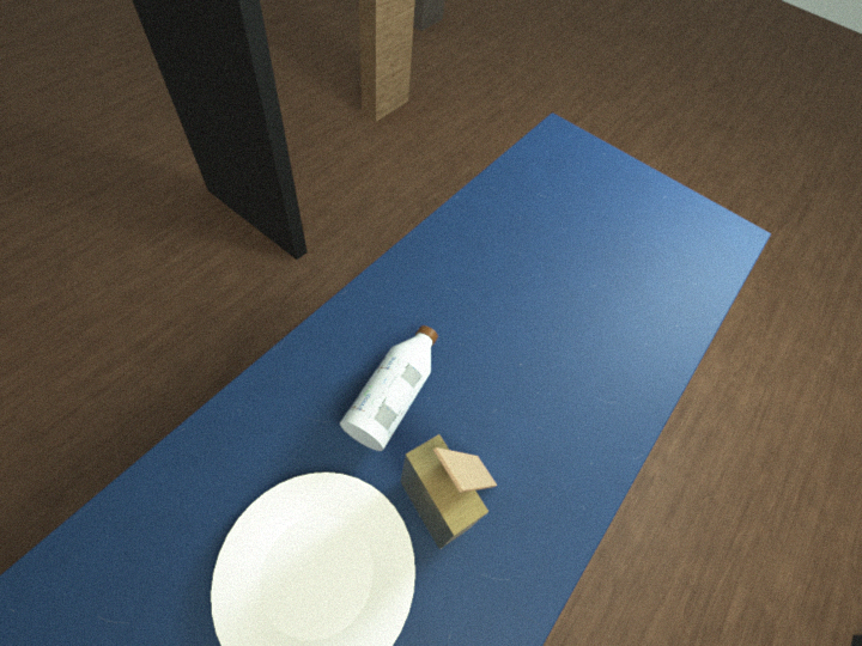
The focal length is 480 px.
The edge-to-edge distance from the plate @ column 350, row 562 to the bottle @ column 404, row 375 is 4.3 cm.
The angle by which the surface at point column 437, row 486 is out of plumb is 90°.
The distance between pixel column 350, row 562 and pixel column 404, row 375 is 22.6 cm.
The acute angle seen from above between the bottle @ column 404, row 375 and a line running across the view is 61°.
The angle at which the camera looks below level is 58°.
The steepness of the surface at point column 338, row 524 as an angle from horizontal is 1°.
